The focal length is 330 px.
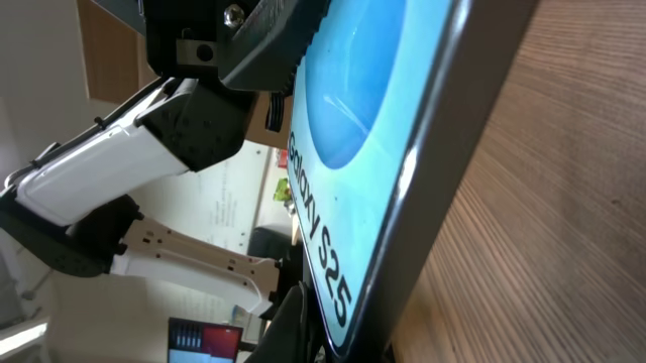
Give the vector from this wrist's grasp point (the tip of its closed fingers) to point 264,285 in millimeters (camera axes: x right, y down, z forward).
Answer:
(-70, 101, 326)

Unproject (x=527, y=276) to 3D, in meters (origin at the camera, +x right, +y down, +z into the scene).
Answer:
(0.152, 0.071, 0.238)

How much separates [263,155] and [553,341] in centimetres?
244.0

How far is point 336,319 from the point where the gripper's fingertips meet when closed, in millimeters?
38

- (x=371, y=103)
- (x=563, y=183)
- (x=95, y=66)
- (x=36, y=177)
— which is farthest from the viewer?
(x=95, y=66)

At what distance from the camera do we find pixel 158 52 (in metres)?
0.12

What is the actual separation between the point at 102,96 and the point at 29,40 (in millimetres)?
1719

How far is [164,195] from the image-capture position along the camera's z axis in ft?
8.45

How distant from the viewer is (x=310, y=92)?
75 mm

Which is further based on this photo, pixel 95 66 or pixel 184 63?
pixel 95 66

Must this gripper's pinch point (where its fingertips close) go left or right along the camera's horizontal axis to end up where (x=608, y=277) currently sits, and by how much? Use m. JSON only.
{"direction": "right", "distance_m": 0.164}

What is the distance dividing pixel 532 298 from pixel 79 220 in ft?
1.34

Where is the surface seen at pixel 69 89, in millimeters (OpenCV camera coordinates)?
(-1607, -587, 2077)

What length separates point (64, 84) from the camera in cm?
206.2

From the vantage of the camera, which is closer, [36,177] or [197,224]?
[36,177]

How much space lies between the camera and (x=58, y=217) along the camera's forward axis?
306 mm

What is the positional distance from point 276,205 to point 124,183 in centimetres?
247.2

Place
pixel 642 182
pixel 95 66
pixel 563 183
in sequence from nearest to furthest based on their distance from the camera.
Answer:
pixel 642 182, pixel 563 183, pixel 95 66

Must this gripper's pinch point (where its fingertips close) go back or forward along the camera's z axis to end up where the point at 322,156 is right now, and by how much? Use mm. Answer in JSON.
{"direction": "back", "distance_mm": 29}

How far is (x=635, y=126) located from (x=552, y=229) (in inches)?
3.08

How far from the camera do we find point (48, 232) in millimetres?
311

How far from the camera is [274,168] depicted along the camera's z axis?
8.579 feet

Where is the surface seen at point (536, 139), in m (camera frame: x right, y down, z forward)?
(0.172, -0.032, 0.257)

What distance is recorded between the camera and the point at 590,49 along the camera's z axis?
227mm

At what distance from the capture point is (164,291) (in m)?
2.84

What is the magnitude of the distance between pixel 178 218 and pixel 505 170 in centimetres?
274.8
